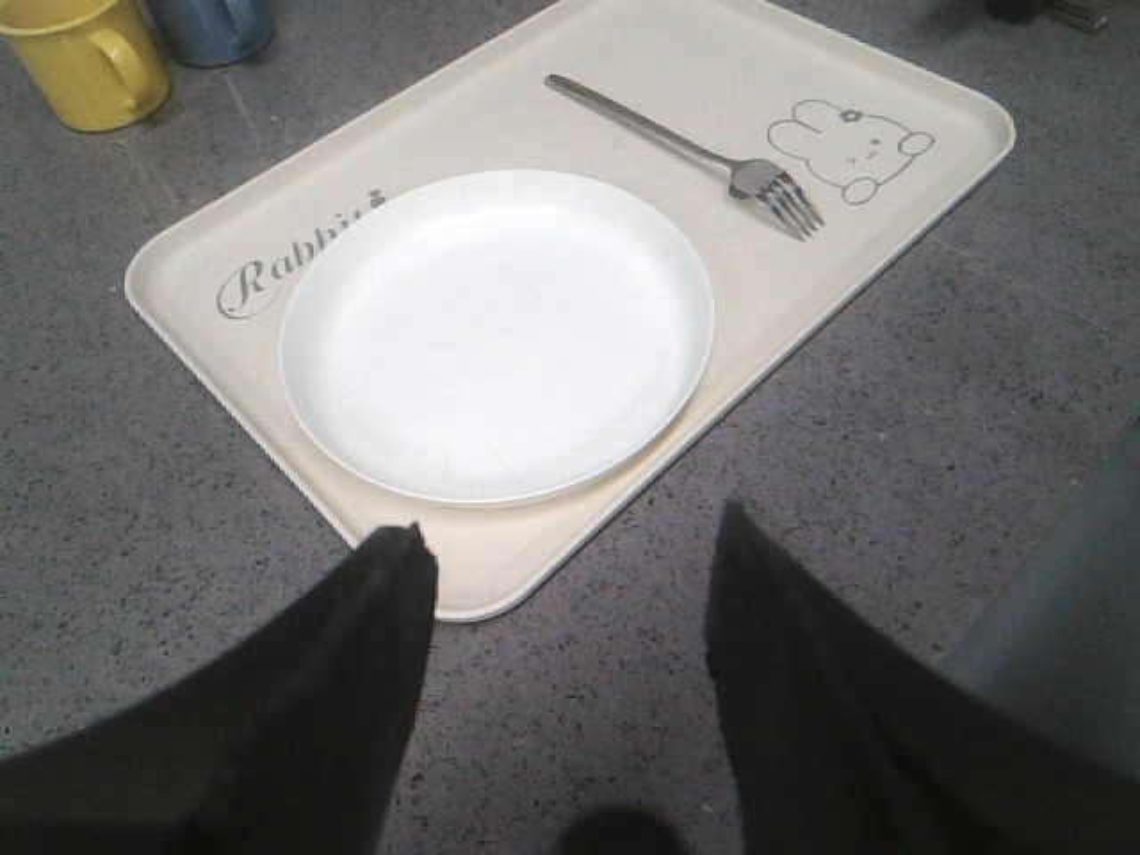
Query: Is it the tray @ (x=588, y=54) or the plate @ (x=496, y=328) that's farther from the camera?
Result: The tray
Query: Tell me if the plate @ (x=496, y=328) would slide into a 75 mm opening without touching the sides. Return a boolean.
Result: False
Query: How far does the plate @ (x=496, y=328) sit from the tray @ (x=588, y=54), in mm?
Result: 216 mm
